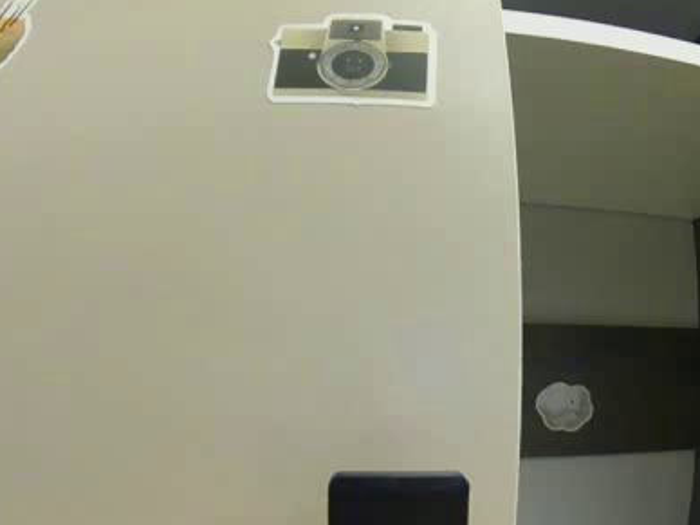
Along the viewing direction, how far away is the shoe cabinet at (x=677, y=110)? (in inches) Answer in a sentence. Looking through the camera, the shoe cabinet at (x=677, y=110) is about 10.4 inches away.
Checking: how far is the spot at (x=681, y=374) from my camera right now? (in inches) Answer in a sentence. The z-distance from the camera to the spot at (x=681, y=374) is 16.3 inches.
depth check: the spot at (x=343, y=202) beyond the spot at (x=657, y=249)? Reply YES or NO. NO
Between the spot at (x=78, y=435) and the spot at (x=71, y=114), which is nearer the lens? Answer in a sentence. Between the spot at (x=78, y=435) and the spot at (x=71, y=114), the nearer to the camera turns out to be the spot at (x=78, y=435).
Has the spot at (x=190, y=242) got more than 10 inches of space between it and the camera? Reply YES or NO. NO
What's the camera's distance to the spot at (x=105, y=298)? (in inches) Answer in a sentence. Relative to the camera, the spot at (x=105, y=298) sits at a depth of 6.1 inches.
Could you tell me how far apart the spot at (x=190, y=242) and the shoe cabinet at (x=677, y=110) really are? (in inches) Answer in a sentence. The distance from the spot at (x=190, y=242) to the shoe cabinet at (x=677, y=110) is 10.0 inches.
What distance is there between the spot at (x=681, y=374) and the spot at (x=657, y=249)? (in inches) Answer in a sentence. distance from the spot at (x=681, y=374) to the spot at (x=657, y=249) is roughly 4.8 inches
